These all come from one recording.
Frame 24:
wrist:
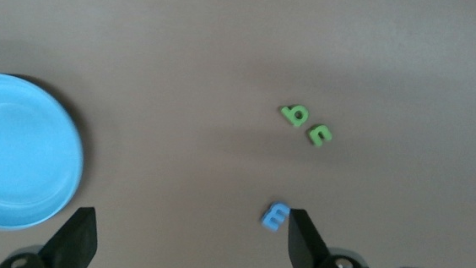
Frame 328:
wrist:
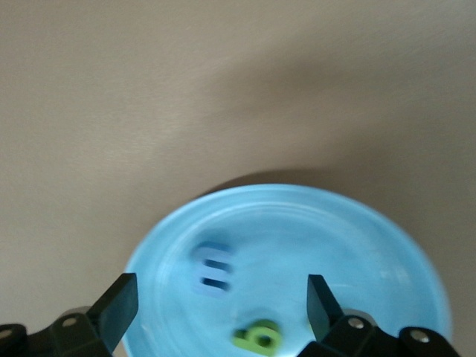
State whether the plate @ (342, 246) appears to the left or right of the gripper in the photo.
Right
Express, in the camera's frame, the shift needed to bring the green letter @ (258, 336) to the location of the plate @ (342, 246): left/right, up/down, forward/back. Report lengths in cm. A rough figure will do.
5 cm to the right, then 7 cm up, then 2 cm back
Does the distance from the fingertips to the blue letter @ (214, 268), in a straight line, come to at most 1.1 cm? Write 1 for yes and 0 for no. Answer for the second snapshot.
0
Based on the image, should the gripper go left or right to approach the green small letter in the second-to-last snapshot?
Right
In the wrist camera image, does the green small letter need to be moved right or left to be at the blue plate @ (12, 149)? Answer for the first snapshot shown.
Left
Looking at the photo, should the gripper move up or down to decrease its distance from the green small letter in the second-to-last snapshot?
Up
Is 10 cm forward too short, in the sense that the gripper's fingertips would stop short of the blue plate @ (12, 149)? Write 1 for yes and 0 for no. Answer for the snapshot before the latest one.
1
